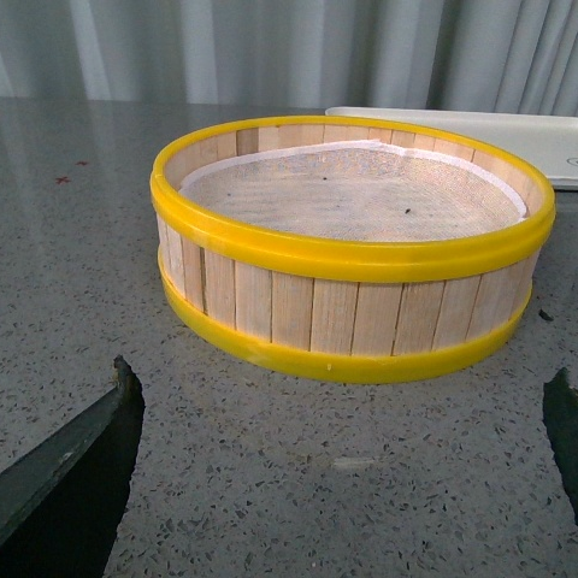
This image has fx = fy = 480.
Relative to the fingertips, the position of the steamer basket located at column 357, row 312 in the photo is higher.
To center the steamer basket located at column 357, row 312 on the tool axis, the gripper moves 1.6 cm to the right and 3.3 cm down.
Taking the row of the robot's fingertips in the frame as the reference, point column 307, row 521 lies below it.
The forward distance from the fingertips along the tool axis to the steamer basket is 8.7 cm.
